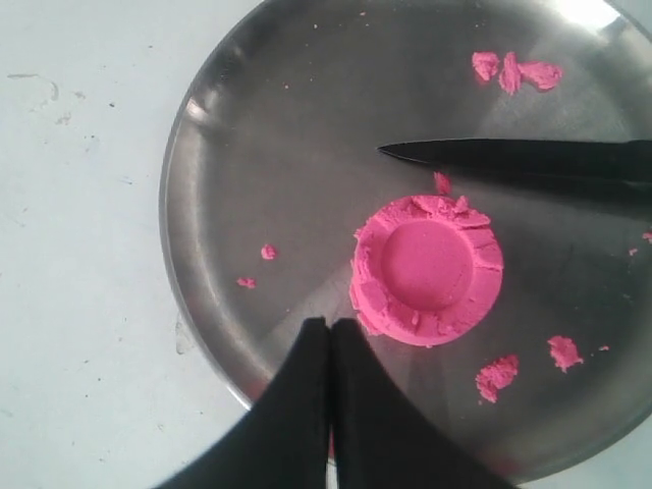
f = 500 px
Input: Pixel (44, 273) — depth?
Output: 10.0 inches
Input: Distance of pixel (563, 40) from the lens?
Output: 10.3 inches
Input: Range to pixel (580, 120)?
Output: 10.0 inches
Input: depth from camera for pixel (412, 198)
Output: 8.6 inches
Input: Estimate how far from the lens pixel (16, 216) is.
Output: 10.3 inches
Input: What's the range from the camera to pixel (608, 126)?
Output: 9.9 inches
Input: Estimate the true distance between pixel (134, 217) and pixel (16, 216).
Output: 2.4 inches
